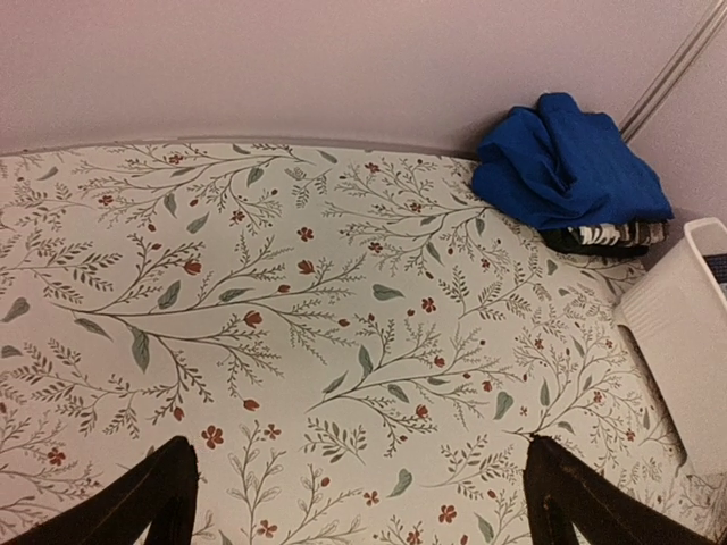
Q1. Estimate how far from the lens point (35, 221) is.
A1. 29.2 cm.

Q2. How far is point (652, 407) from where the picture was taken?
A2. 40.3 cm.

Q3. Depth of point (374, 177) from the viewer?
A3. 46.6 cm.

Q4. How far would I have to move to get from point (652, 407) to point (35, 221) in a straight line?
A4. 77.0 cm.

